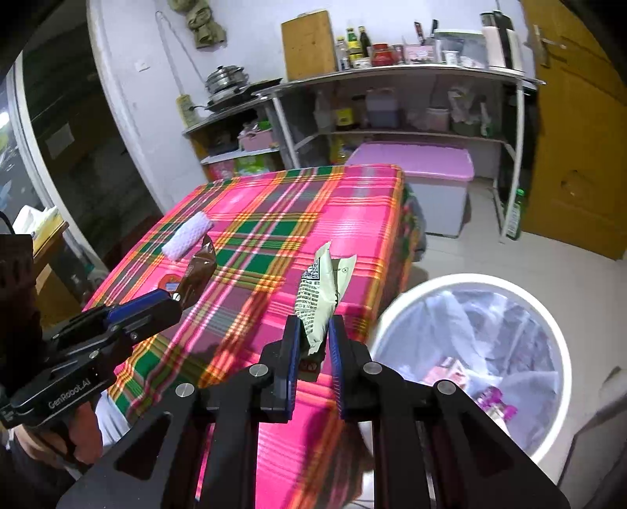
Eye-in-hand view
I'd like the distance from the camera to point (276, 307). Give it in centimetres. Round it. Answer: 26 centimetres
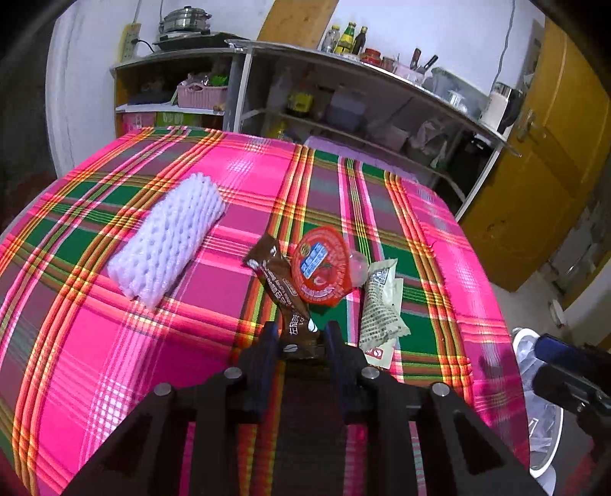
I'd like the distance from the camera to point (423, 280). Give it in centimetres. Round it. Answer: 20 centimetres
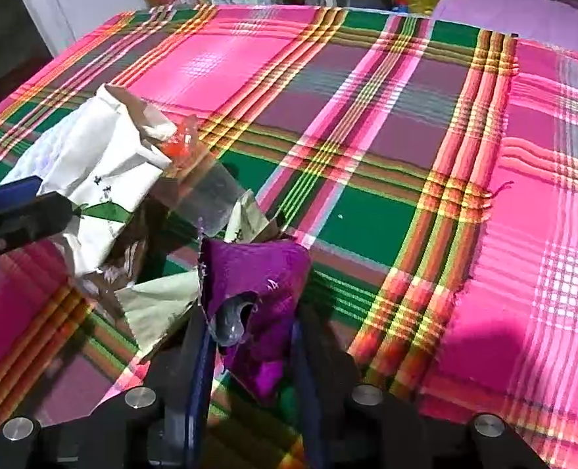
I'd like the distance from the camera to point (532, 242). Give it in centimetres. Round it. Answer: 16 centimetres
